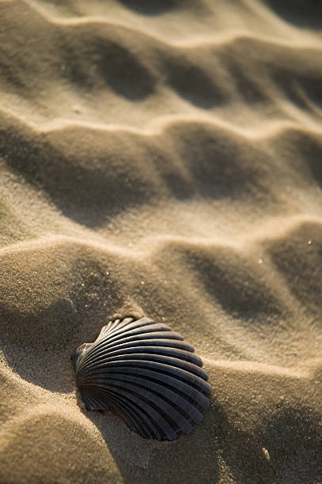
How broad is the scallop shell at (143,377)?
Around 5.8 centimetres
